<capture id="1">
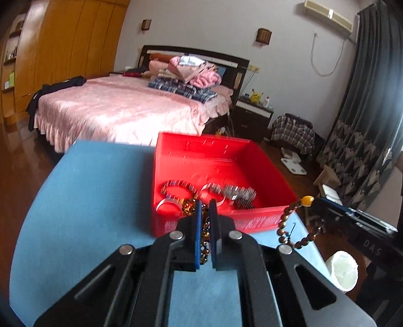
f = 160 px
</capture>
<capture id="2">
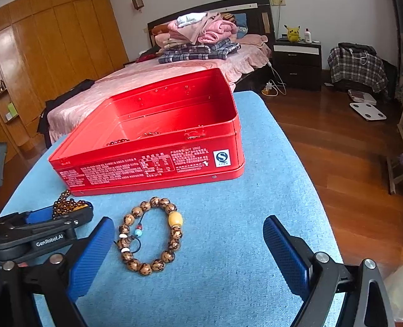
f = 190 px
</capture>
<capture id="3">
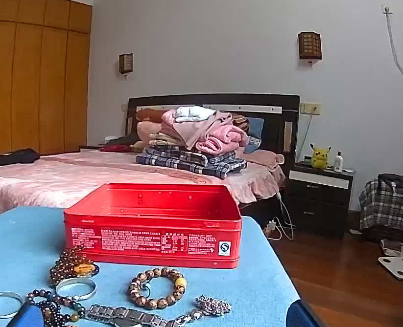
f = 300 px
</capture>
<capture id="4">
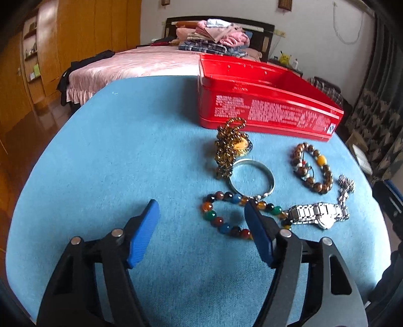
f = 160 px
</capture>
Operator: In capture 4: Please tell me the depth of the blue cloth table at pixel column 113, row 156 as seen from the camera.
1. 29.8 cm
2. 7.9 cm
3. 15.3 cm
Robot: 3
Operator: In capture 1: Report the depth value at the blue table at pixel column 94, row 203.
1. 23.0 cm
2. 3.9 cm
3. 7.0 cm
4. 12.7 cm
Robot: 1
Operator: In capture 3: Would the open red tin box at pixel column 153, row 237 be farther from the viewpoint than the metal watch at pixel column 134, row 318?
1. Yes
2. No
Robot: 1
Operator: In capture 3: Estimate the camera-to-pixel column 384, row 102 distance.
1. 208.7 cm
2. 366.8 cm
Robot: 1
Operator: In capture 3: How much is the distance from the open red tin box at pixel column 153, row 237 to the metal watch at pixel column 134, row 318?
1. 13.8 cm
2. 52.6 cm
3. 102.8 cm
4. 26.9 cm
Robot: 1
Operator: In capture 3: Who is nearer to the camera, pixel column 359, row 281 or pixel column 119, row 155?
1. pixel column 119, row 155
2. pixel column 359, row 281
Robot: 2
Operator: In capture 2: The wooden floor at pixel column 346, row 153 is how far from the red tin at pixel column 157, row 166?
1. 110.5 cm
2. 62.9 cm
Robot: 1
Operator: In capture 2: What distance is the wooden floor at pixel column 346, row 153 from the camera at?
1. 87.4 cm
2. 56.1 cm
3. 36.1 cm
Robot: 1
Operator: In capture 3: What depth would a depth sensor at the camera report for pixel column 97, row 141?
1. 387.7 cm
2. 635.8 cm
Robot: 1
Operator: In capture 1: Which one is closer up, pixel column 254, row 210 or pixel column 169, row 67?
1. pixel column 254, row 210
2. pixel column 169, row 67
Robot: 1
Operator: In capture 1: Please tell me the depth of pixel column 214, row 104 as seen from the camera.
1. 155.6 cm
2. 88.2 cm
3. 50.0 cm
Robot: 1
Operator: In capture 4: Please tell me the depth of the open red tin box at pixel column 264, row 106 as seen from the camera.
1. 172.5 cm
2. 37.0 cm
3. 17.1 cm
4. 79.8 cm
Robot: 3
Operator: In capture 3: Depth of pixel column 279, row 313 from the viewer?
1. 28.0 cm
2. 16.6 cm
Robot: 1
